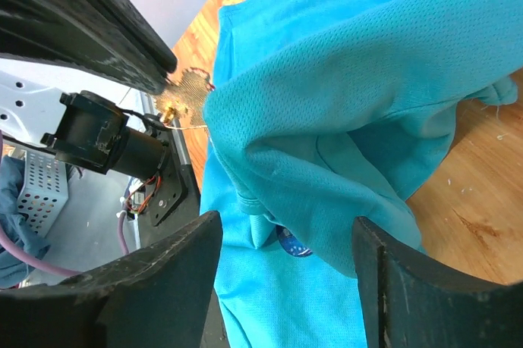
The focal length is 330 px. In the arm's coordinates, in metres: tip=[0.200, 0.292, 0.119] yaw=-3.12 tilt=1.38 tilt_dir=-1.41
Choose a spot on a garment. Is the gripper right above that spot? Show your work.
Garment: pixel (345, 76)
Going straight down, the gripper lands at: (285, 219)
Error right in the image ≈ 0.049 m
Error up in the image ≈ 0.038 m
Image right, in the arm's axes = (cos(yaw), sin(yaw)) = (cos(-3.12), sin(-3.12)) = (-1.000, -0.022)
Image up, in the arm's axes = (-sin(yaw), cos(yaw)) = (0.022, -1.000)
Move = error right * image right + error up * image up = 0.049 * (-1.000, -0.022) + 0.038 * (0.022, -1.000) = (-0.048, -0.039) m
Goal = tip + move = (0.200, 0.292) + (-0.048, -0.039) = (0.152, 0.253) m
Distance to move = sqrt((-0.048)^2 + (-0.039)^2) = 0.062 m
Lined up (within 0.02 m)? 0.062 >= 0.02, so no
